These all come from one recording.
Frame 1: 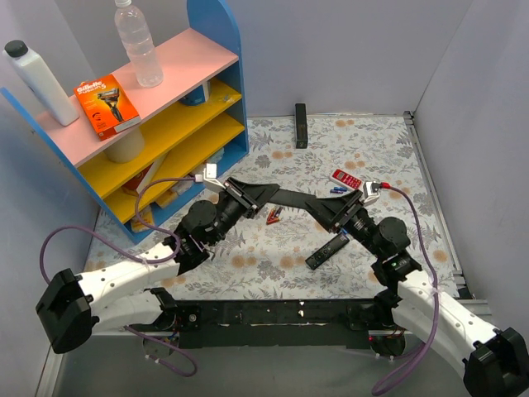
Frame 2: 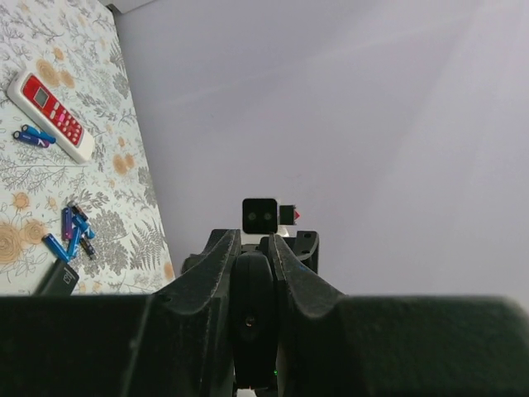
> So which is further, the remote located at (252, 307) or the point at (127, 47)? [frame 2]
the point at (127, 47)
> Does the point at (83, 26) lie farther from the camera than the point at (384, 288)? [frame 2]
no
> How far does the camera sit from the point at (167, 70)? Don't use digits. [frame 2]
seventy-five centimetres
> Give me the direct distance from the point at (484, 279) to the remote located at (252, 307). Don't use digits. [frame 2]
seventy-four centimetres
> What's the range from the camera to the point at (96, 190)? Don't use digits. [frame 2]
fifty-one centimetres
